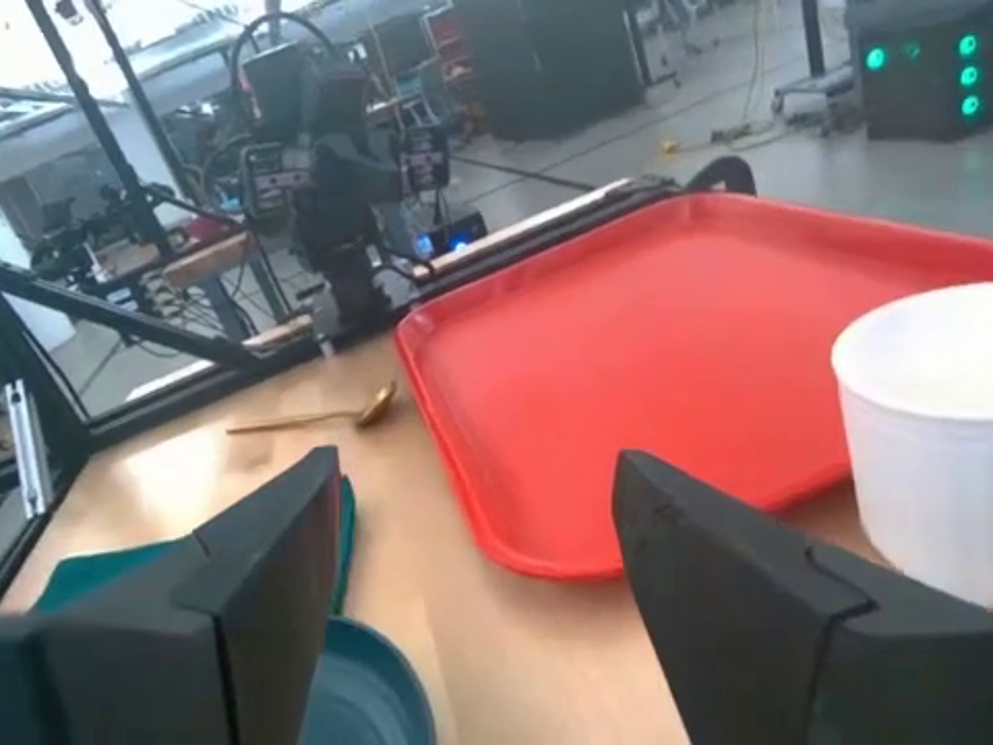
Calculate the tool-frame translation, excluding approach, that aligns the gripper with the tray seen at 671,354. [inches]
right by 6.7 / down by 4.1
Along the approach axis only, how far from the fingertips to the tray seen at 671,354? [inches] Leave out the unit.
14.2
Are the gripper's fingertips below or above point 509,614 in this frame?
above
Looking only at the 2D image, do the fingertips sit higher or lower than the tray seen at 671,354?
lower
